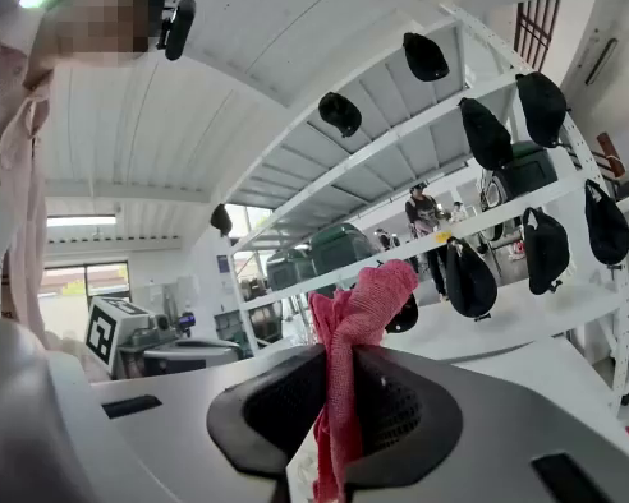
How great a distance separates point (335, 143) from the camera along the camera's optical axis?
1.19 m

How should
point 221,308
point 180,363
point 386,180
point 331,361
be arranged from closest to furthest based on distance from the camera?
point 331,361 → point 180,363 → point 386,180 → point 221,308

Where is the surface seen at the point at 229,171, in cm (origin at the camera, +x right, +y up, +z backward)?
(-115.8, 106.5, -242.9)

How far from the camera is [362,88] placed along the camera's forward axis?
2.585ft

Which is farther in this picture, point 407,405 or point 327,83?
point 327,83

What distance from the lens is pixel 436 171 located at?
100.0 cm

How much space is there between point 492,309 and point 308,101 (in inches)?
82.27

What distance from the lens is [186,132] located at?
171.3cm

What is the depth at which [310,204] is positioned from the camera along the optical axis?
3.536 feet

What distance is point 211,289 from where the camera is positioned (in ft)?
13.97

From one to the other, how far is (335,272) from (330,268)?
0.16 meters

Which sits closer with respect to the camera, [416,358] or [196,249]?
[416,358]

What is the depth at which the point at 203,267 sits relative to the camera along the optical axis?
4.32 meters

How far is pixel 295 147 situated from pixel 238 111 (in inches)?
47.15

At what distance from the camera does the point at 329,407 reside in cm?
8.8

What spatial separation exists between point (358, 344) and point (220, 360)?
150mm

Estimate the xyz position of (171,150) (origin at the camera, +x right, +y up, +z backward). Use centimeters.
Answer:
(-166.0, 114.9, -184.8)

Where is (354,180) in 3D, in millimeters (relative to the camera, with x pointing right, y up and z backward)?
(201, 364, -936)

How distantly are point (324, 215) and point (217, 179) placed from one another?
2179 mm

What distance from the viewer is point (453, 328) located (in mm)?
647

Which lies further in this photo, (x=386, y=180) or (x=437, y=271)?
(x=437, y=271)

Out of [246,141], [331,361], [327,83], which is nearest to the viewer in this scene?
[331,361]

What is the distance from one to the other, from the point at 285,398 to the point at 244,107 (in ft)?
7.72
